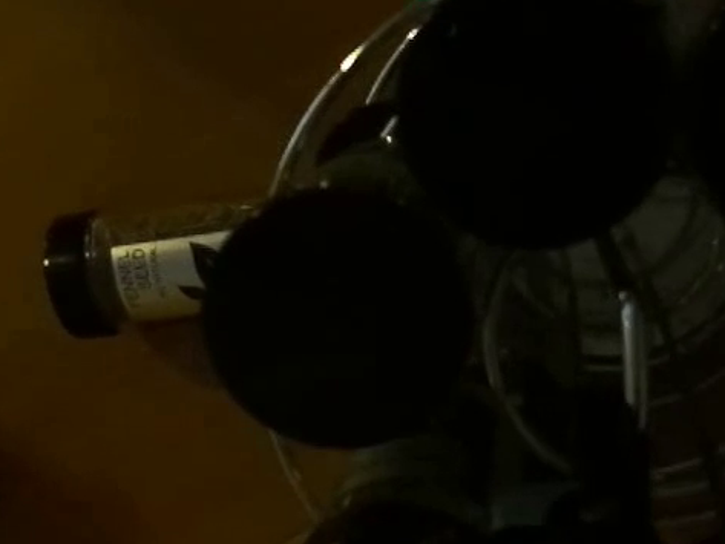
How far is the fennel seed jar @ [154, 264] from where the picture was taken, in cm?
about 39.3 cm
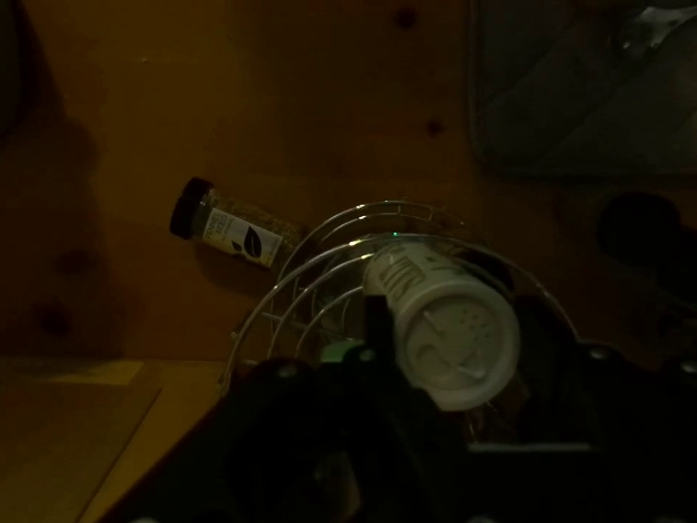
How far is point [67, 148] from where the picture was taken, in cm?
about 40.1 cm
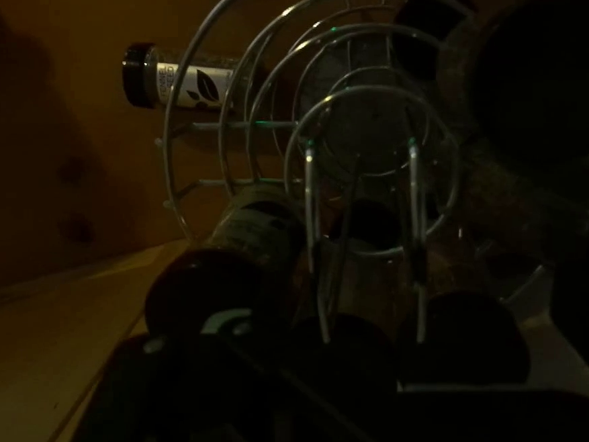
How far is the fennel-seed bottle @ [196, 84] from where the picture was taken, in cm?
about 33.8 cm
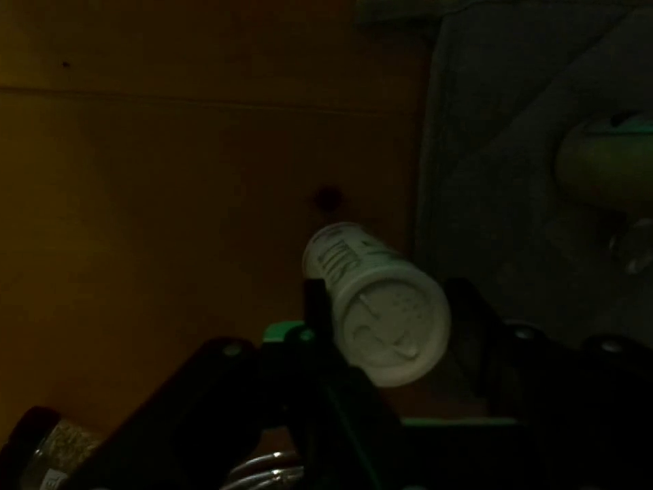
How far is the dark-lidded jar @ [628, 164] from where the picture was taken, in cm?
about 19.6 cm
